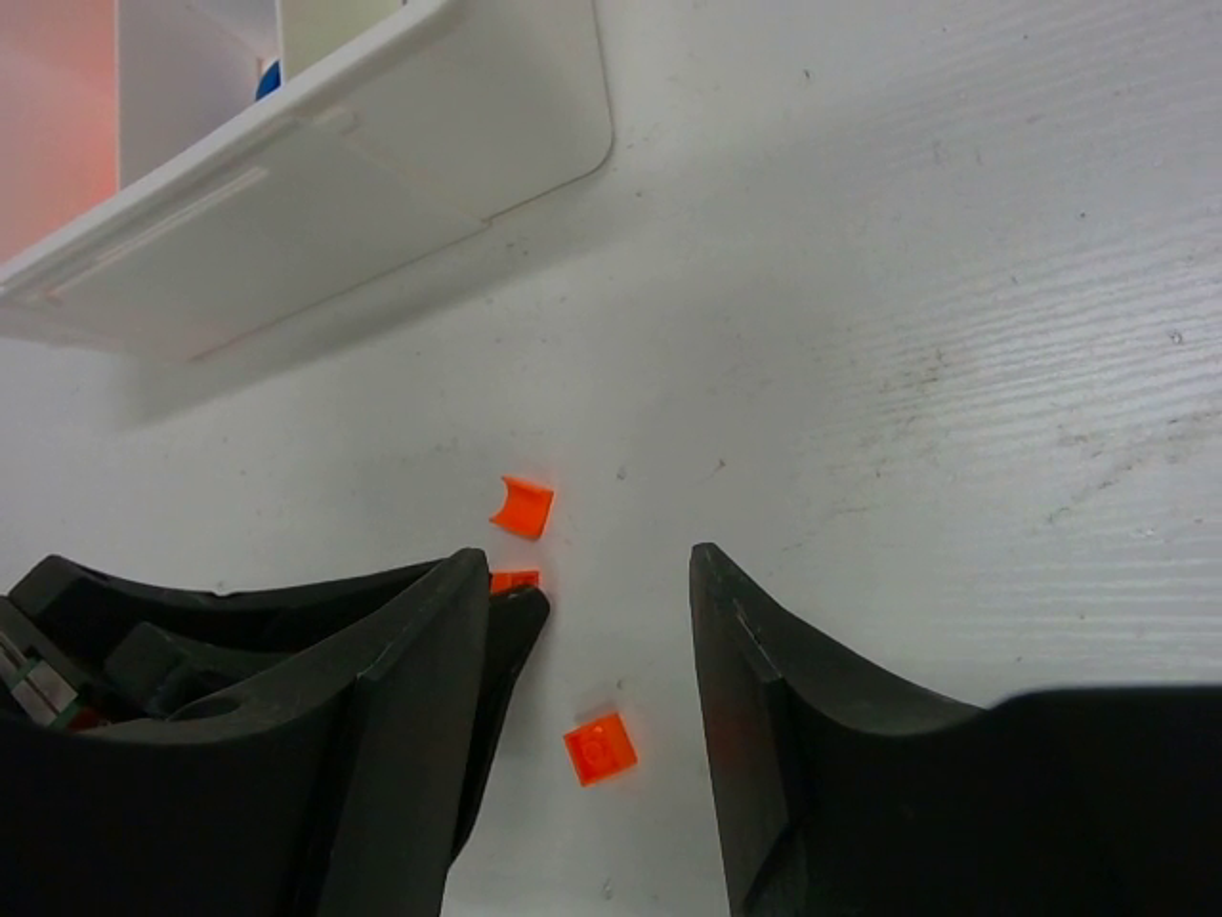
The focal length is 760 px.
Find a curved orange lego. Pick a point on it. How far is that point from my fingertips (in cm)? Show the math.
Where the fingertips would meet: pixel (588, 561), depth ≈ 14.9 cm
Curved orange lego: pixel (527, 501), depth ≈ 24.5 cm
Forward = object depth - fingertip depth = 24.5 - 14.9 = 9.6 cm
Right of the fingertips ≈ -2.3 cm
Down from the fingertips ≈ -0.7 cm
Straight-line distance = sqrt(forward^2 + right^2 + down^2) = sqrt(9.6^2 + (-2.3)^2 + (-0.7)^2) = 9.9 cm
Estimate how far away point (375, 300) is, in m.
0.294
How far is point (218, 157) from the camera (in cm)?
19.8
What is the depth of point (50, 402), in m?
0.404
